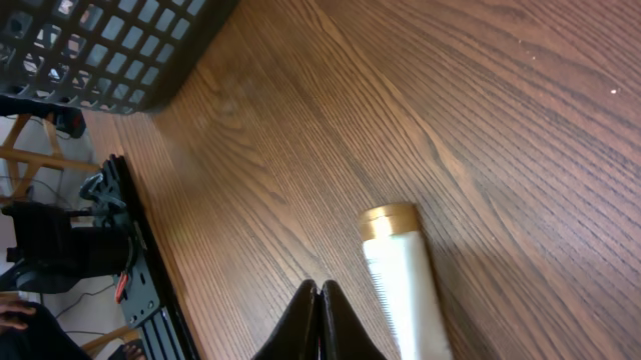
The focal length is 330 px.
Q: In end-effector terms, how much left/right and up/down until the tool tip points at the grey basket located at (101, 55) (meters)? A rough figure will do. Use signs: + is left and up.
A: (0.25, 0.05)
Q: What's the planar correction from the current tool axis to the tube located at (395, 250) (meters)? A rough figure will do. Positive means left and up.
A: (-0.06, -0.09)
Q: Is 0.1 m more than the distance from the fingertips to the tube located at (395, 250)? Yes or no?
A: no
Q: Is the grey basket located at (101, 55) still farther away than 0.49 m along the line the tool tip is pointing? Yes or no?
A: no
